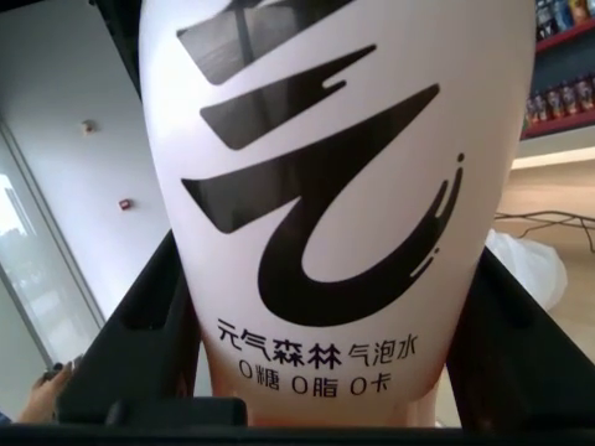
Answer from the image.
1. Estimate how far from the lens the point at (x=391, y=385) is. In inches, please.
3.2 inches
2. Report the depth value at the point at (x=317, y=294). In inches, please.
2.7 inches
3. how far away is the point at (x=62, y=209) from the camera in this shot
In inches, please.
131.8 inches
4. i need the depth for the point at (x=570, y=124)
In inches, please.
81.0 inches
